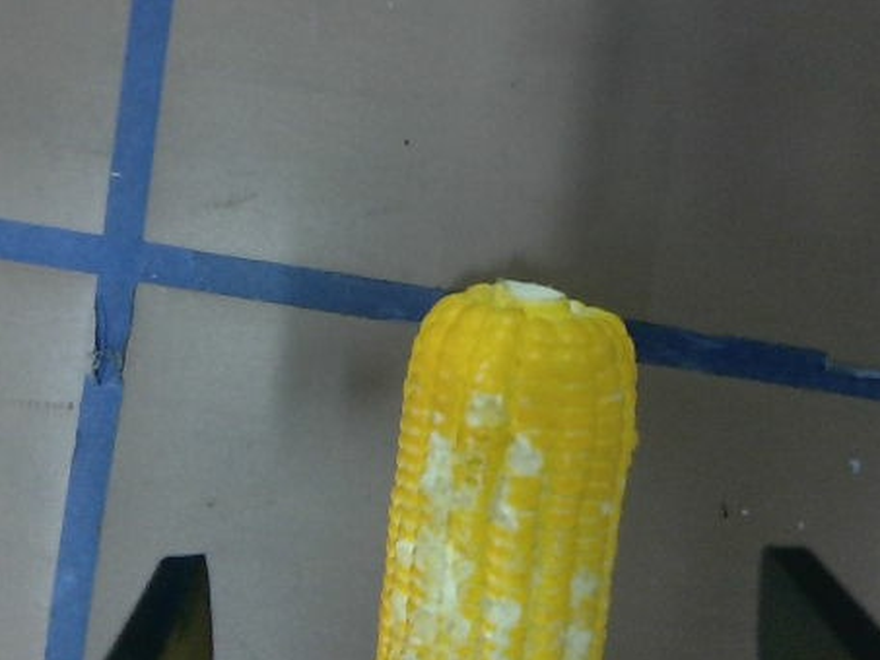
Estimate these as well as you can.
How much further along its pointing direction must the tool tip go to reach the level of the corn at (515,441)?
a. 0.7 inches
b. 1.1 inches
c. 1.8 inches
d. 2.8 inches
a
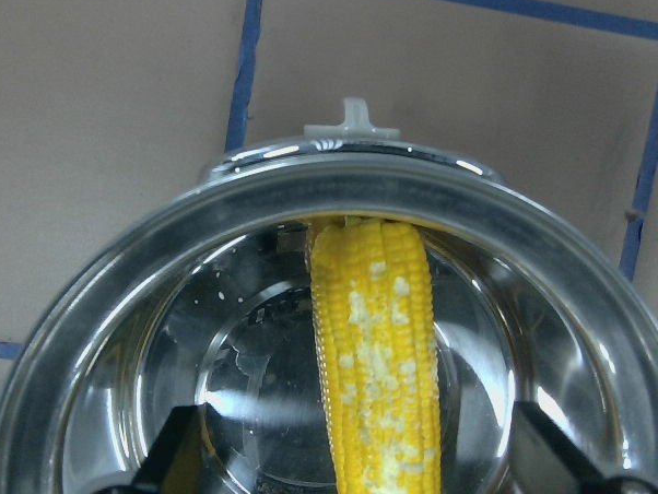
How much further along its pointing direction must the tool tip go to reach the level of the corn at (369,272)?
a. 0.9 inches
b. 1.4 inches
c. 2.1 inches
b
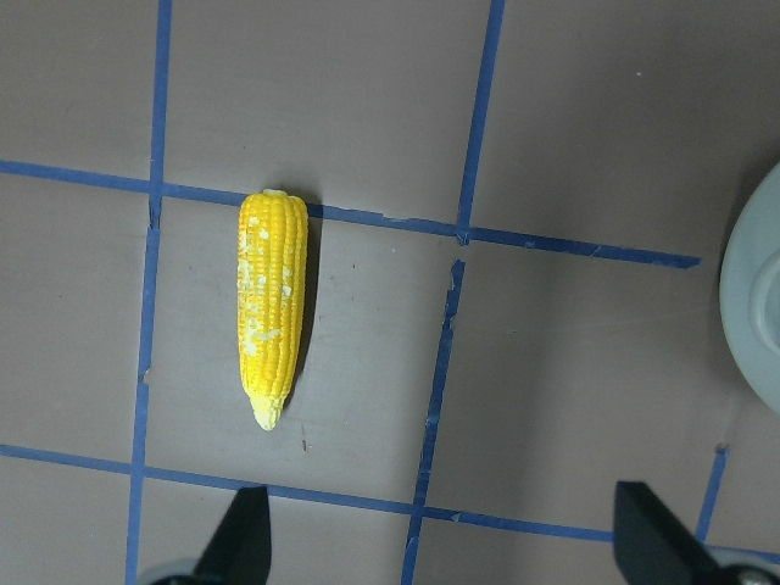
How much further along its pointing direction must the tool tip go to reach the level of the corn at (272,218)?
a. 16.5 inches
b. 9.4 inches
b
